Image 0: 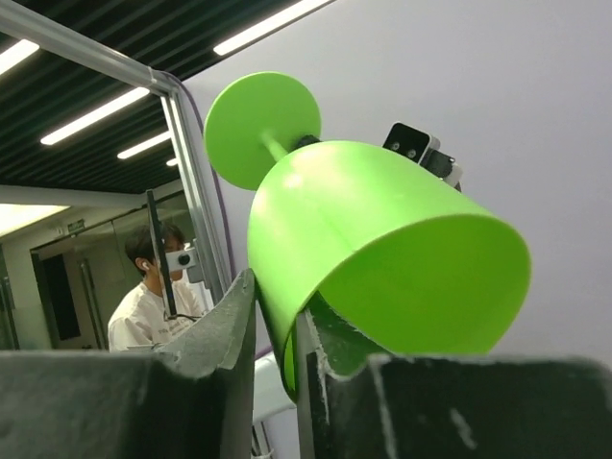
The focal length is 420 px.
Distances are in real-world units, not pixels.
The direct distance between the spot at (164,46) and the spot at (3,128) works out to 5.0 feet.
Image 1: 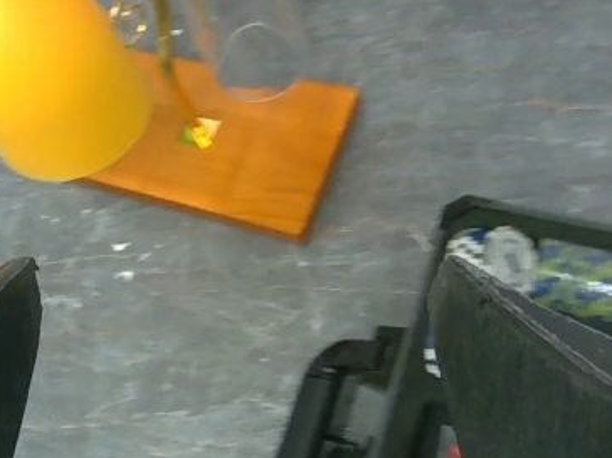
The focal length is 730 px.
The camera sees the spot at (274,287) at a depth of 1.6 feet.
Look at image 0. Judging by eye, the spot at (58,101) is 9.7 feet from the camera.
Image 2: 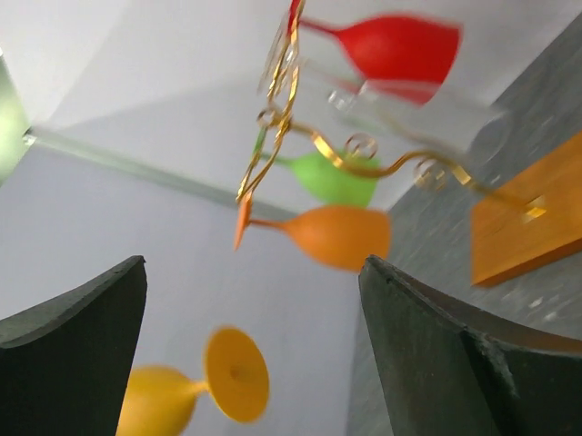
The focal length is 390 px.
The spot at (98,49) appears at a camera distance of 2.4 feet.
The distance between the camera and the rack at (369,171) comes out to 1.4 feet.
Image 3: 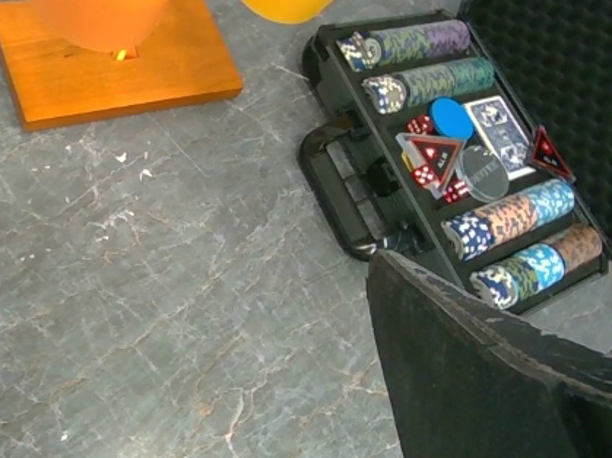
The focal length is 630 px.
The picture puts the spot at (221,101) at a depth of 2.0 feet.
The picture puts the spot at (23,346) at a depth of 1.4 feet.
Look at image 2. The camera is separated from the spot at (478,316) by 0.3 feet.
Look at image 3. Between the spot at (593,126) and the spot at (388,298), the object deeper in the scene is the spot at (593,126).
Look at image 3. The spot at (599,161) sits 2.4 feet from the camera.
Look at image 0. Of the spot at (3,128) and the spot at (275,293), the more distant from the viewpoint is the spot at (3,128).
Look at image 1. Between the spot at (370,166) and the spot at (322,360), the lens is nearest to the spot at (322,360).
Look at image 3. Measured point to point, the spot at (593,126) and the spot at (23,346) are 2.1 feet apart.
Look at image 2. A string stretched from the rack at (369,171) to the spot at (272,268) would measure 2.0 feet.
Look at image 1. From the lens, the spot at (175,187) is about 1.7 feet away.
